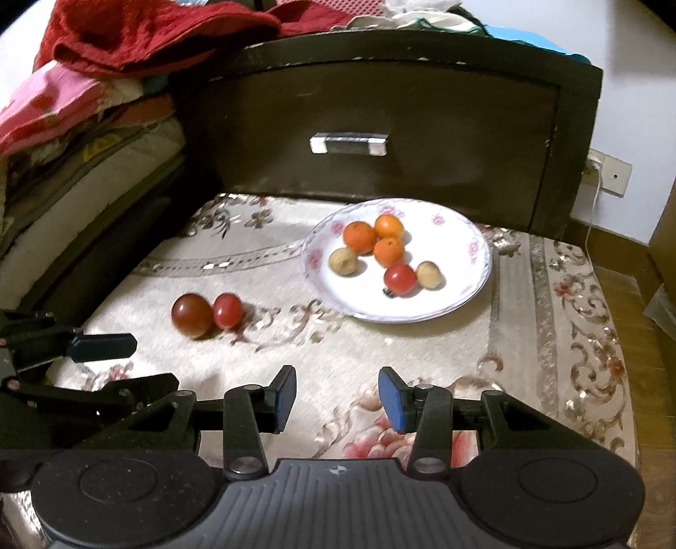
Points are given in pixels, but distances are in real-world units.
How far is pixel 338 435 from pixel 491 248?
0.255 meters

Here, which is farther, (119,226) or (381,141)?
(119,226)

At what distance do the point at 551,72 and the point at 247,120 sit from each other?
0.364 meters

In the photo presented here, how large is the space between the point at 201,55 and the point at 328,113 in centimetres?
18.9

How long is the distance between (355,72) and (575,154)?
0.249m

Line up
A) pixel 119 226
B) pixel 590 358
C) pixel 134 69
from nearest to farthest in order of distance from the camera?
pixel 590 358 → pixel 134 69 → pixel 119 226

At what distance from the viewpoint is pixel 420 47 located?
0.731ft

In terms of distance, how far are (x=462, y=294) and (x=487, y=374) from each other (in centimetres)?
7.2

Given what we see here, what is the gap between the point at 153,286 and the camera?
0.333 metres

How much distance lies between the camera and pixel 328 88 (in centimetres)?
29.1

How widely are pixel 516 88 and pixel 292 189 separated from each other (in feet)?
1.031

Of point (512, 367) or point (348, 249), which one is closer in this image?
point (512, 367)

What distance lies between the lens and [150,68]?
249mm

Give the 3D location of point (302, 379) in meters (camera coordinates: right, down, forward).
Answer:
(-0.029, 0.063, 0.239)

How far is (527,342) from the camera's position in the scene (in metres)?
0.231

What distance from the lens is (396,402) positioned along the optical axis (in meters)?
0.102

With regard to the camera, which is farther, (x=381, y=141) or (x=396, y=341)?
(x=381, y=141)

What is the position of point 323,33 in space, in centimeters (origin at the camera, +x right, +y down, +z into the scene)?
(-1.8, -27.7, 24.0)

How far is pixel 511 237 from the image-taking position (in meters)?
0.319

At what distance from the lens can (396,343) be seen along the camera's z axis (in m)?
0.252

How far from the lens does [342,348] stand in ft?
0.840

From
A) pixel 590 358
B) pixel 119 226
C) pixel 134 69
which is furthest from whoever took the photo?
pixel 119 226

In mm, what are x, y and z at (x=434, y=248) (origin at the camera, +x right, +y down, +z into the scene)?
(98, -52, 314)
